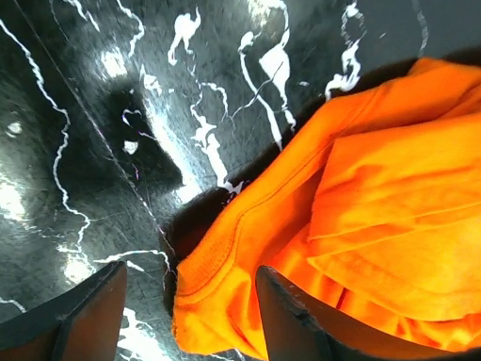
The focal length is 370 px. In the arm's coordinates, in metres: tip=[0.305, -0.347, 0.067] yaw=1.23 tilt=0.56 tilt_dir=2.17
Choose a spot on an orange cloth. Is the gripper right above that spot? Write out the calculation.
Orange cloth: at (374, 211)
Going straight down, the gripper lands at: (159, 223)
Gap right in the picture: about 0.103 m
Gap up in the picture: about 0.009 m
Picture right, in the arm's axes = (cos(yaw), sin(yaw)) = (cos(1.23), sin(1.23)) = (0.334, 0.942)
Picture up, in the arm's axes = (-sin(yaw), cos(yaw)) = (-0.942, 0.334)
Move = gap right * picture right + gap up * picture up = 0.103 * (0.334, 0.942) + 0.009 * (-0.942, 0.334) = (0.026, 0.100) m
New position = tip + move = (0.305, -0.347) + (0.026, 0.100) = (0.331, -0.247) m
Distance to move = sqrt(0.026^2 + 0.100^2) = 0.103 m
Lined up (within 0.02 m)? 0.103 >= 0.02, so no
